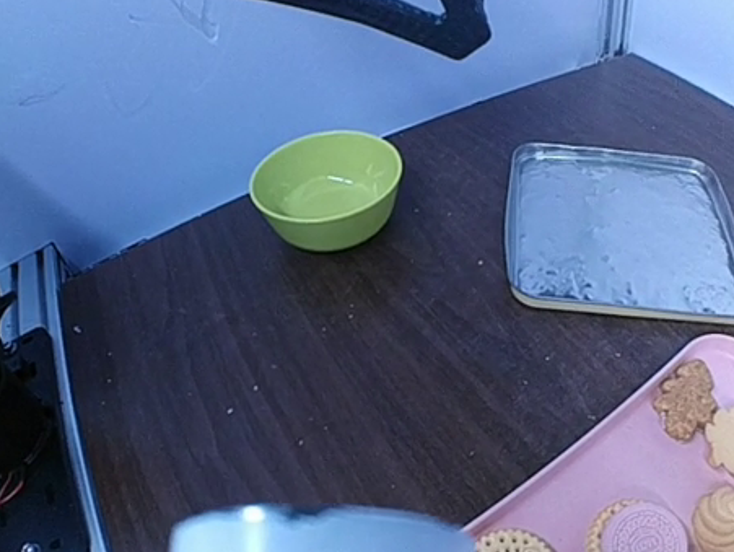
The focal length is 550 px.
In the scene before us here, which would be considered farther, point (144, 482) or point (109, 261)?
point (109, 261)

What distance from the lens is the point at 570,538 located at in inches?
9.52

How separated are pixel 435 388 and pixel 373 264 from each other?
114 millimetres

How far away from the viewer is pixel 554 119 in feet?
1.681

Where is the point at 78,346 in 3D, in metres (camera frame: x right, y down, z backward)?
(-0.220, 0.051, -0.380)

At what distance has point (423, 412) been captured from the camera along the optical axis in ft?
1.017

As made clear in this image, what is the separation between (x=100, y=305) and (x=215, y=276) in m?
0.101

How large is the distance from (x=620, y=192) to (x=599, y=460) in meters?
0.240

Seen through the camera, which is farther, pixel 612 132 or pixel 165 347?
pixel 612 132

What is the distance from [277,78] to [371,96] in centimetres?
10.7

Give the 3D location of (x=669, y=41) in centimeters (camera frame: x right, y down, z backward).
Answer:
(38.1, -30.1, -58.6)

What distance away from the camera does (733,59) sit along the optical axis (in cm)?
51.4

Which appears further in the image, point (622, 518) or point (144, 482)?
point (144, 482)

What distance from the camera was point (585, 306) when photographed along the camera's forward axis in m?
0.341

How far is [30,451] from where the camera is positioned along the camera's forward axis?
0.297 m

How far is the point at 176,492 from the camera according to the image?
290mm

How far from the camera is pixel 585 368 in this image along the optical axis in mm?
316

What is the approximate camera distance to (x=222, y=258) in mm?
425

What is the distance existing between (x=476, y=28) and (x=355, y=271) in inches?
10.14

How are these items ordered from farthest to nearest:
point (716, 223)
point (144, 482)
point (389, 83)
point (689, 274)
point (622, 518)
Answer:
1. point (389, 83)
2. point (716, 223)
3. point (689, 274)
4. point (144, 482)
5. point (622, 518)

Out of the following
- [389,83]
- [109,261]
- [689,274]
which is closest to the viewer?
[689,274]

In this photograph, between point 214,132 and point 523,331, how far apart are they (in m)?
0.334

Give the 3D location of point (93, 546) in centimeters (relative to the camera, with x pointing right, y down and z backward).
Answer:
(-15.9, 15.5, -26.7)
